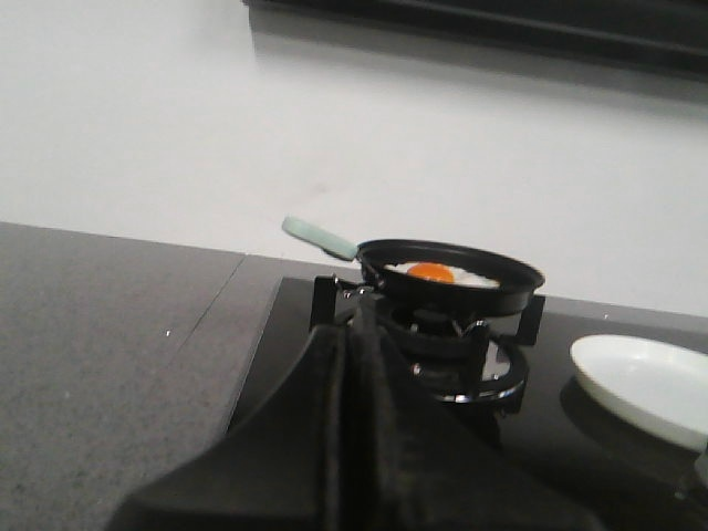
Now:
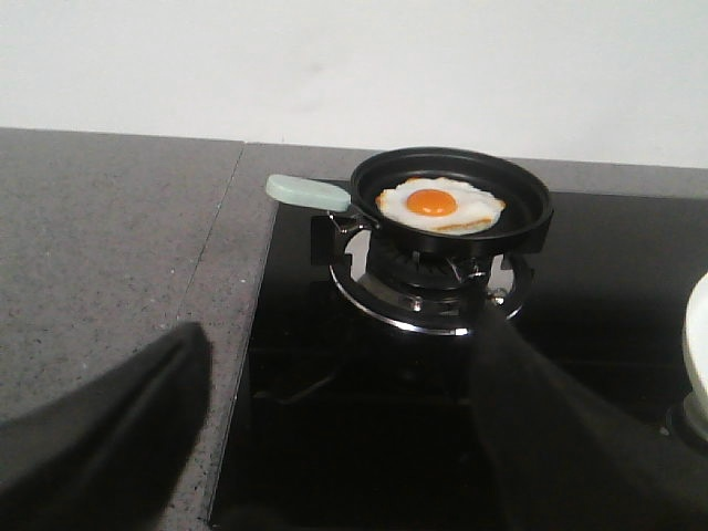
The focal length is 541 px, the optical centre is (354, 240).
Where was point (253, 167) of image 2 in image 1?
[254, 271]
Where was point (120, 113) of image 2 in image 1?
[131, 218]
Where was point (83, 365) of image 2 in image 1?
[66, 394]
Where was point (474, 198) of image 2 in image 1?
[471, 276]
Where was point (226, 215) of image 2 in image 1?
[224, 299]
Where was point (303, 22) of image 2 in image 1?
[313, 149]
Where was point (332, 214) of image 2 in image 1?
[336, 277]
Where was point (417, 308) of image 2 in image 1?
[416, 370]
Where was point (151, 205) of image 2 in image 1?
[151, 286]
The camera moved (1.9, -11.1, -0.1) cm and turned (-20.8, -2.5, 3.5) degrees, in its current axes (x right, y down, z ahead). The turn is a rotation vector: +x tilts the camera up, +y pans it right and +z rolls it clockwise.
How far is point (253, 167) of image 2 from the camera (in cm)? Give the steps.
Match in image 1: (254, 271)
Lens distortion: small
Corrected for the turn = (254, 271) rotated by (20.8, 2.5, -3.5) degrees = (271, 76)
Disparity in y = 76 − 167 = -91 px
Pixels from centre = 76 − 240 = -164 px
Depth = (focal length × move down − pixels from centre × move ahead) ÷ disparity = (541 × (-11.1) − (-164) × (-0.1)) ÷ (-91) = (-6005.1 − 16.4) ÷ (-91) = -6021.5 ÷ (-91) = 66.2 cm
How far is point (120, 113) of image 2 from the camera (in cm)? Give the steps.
Match in image 1: (131, 218)
Lens distortion: small
Corrected for the turn = (131, 218) rotated by (20.8, 2.5, -3.5) degrees = (134, 26)
Disparity in y = 26 − 113 = -87 px
Pixels from centre = 26 − 240 = -214 px
Depth = (focal length × move down − pixels from centre × move ahead) ÷ disparity = (541 × (-11.1) − (-214) × (-0.1)) ÷ (-87) = (-6005.1 − 21.4) ÷ (-87) = -6026.5 ÷ (-87) = 69.3 cm
